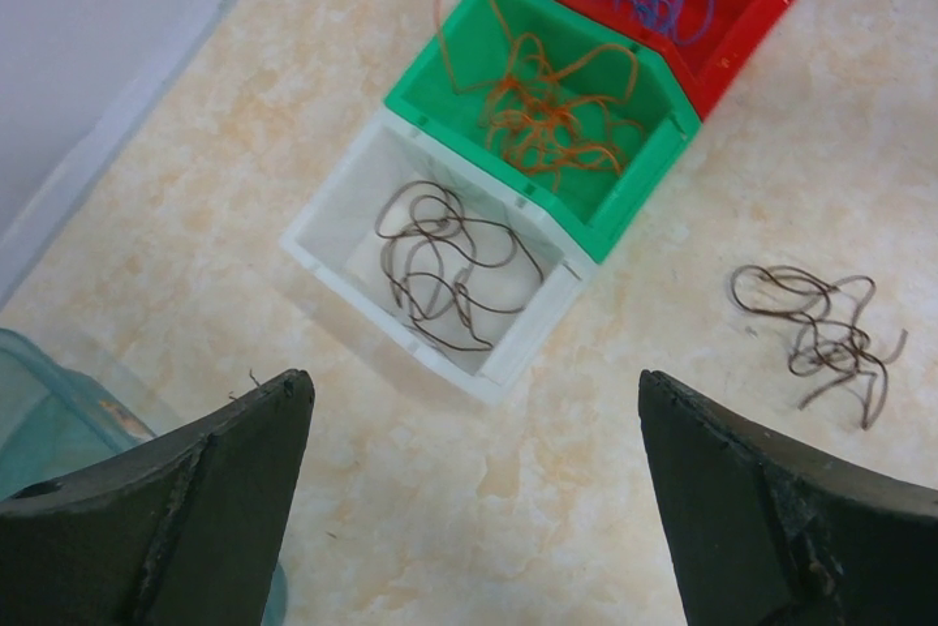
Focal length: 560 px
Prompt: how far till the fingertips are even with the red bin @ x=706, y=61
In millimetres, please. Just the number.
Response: 286

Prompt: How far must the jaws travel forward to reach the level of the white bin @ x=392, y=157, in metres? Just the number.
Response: 0.273

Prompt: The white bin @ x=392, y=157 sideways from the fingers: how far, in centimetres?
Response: 5.9 left

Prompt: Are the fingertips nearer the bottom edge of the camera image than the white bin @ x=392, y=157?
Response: yes

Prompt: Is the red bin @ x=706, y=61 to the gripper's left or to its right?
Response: right

